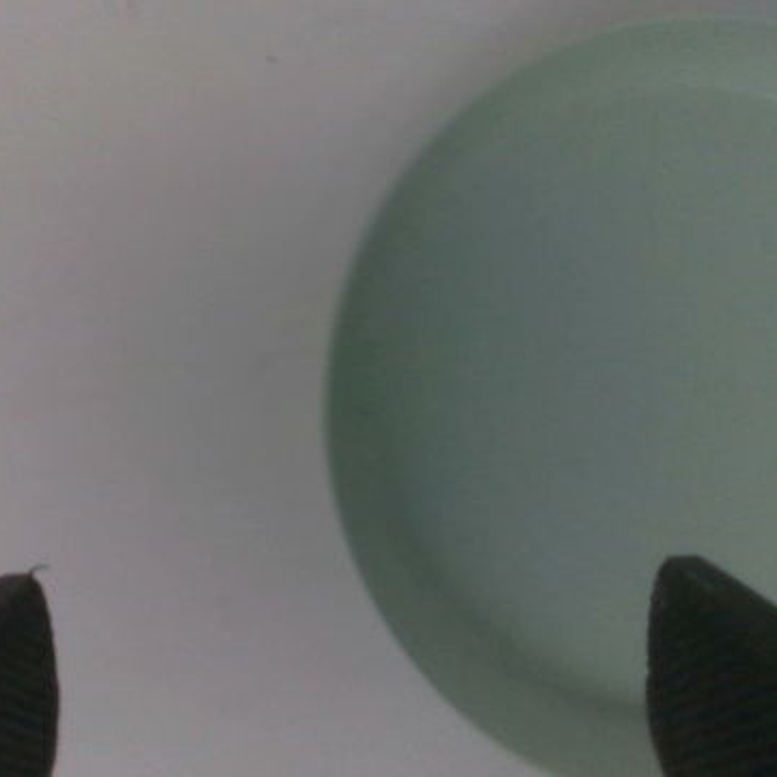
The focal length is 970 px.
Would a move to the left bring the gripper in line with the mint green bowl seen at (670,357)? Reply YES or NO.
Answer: NO
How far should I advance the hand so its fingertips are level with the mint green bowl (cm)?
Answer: 12.9cm
